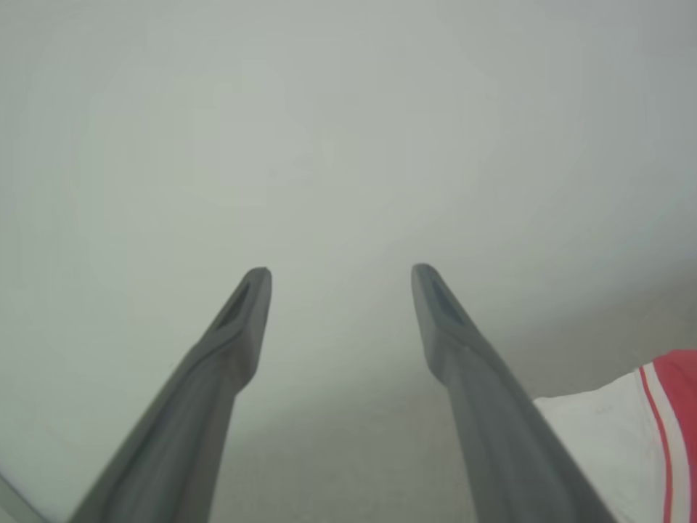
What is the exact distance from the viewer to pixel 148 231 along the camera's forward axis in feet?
1.616

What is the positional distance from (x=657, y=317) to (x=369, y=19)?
50.0 cm

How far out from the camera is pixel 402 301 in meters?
0.560

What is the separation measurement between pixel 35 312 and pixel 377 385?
0.520 meters

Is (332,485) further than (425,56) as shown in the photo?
No

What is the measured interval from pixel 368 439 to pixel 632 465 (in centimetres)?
22.6

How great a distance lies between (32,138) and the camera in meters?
0.446

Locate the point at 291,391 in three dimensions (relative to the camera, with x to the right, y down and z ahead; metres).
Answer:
(-0.091, 0.210, 0.584)

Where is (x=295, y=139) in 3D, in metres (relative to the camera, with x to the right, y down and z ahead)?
(-0.072, -0.165, 0.480)

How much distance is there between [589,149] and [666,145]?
0.468ft

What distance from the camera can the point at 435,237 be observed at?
1.760 feet

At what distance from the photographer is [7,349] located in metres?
0.517

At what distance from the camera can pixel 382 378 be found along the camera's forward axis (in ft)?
1.947

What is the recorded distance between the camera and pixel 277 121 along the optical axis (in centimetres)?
47.2

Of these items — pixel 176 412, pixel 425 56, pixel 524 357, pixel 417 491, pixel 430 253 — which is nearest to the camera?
pixel 176 412

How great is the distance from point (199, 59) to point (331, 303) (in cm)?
37.6

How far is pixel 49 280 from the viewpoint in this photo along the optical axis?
1.628 feet

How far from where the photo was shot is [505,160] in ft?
1.690

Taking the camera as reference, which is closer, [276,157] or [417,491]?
[417,491]

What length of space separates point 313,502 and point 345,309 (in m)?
0.273

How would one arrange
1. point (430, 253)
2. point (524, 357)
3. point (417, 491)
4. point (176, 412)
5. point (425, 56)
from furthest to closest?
point (430, 253) → point (425, 56) → point (524, 357) → point (417, 491) → point (176, 412)

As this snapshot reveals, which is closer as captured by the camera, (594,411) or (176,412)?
(176,412)

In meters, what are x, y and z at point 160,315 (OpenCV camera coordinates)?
(-0.275, 0.079, 0.527)
